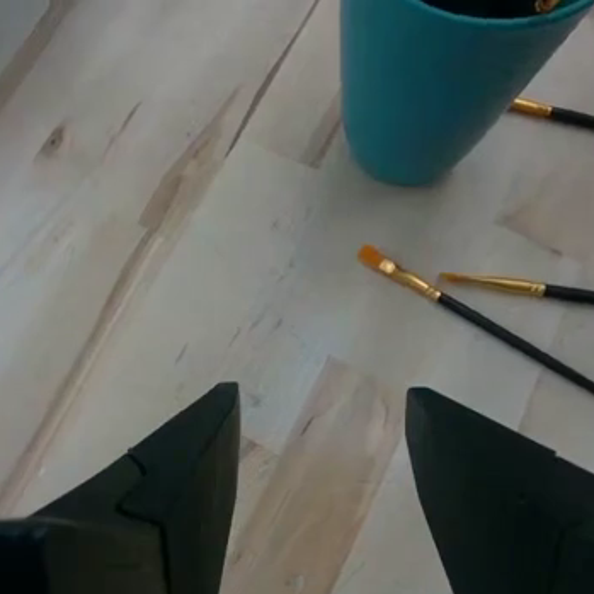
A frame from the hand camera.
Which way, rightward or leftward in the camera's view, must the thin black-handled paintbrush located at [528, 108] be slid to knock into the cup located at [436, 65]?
leftward

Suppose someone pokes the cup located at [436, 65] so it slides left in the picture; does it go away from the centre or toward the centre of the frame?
toward the centre

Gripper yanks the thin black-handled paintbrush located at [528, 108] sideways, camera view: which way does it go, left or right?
left

